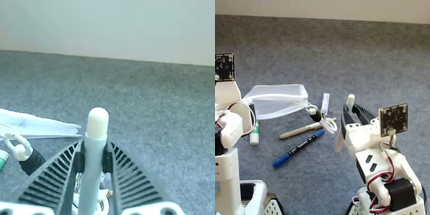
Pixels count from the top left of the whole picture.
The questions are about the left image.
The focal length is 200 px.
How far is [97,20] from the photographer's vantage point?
0.467 meters

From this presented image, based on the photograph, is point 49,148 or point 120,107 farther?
point 120,107

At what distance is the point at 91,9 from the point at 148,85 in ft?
0.701

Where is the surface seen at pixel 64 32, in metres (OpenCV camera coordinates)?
(-0.109, -0.191, 0.515)

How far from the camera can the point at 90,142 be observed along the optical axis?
0.395ft

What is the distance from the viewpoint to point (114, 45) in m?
0.498

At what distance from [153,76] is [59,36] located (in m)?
0.266

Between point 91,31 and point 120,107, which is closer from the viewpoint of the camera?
point 120,107

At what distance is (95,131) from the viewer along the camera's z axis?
4.62 inches

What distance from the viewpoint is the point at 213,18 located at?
1.290 feet

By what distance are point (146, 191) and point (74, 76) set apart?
1.385 ft

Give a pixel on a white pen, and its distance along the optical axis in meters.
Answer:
(97,121), 0.116 meters

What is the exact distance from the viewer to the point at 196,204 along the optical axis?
25.3 centimetres

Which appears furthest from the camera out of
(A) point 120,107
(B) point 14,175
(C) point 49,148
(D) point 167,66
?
(D) point 167,66

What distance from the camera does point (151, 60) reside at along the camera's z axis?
0.495 m

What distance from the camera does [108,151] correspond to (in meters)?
0.116

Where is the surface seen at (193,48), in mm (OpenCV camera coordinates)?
(189, -129, 445)

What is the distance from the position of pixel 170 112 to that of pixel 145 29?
200 mm
